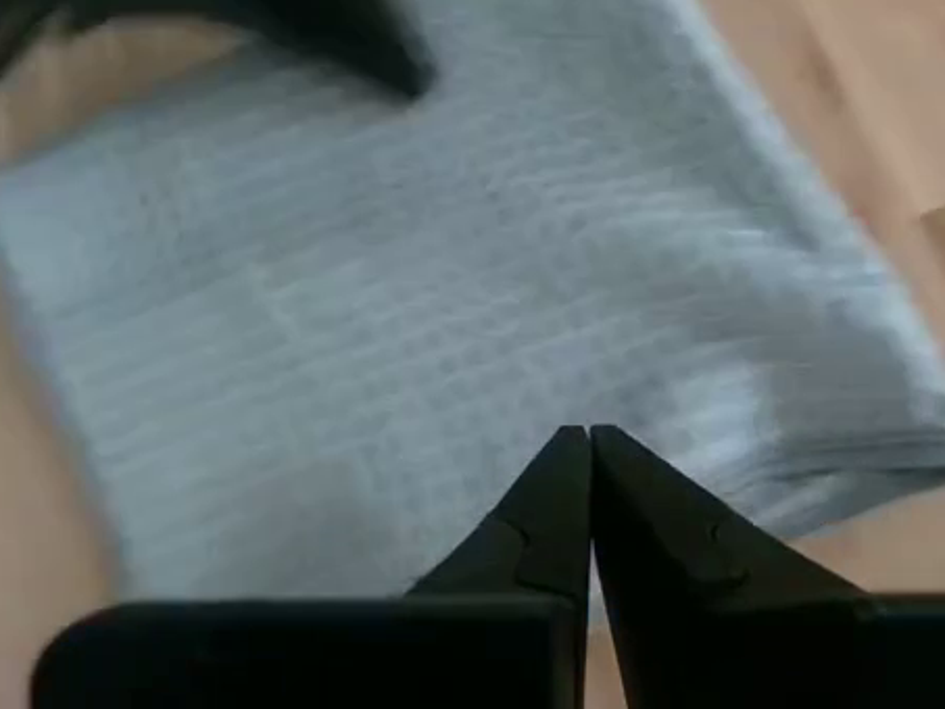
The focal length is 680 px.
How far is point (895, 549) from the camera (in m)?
0.147
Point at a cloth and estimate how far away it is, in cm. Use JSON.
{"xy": [345, 284], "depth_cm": 18.2}
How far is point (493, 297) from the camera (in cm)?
17.4
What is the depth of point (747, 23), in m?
0.178
